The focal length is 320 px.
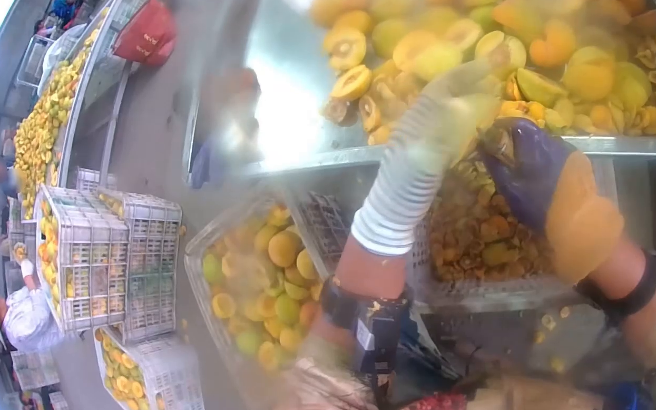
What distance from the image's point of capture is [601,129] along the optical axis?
242mm

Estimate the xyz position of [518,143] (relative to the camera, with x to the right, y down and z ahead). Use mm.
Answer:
(145, -50, 216)

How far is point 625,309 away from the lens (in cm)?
17.6

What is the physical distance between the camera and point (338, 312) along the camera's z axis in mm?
269

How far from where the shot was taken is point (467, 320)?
0.684 meters

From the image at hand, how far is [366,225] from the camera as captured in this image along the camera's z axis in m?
0.245

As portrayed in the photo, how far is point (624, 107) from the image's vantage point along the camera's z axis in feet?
0.759

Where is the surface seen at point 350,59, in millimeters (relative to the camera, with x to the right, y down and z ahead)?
(20, -193, 403)

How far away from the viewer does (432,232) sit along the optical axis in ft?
2.238

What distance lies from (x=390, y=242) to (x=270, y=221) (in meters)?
0.465

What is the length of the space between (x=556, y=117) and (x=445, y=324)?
583 millimetres

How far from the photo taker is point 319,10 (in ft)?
1.412

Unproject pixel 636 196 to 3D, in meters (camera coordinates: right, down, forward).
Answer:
(0.762, -0.031, 0.535)

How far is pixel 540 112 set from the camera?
26.4cm
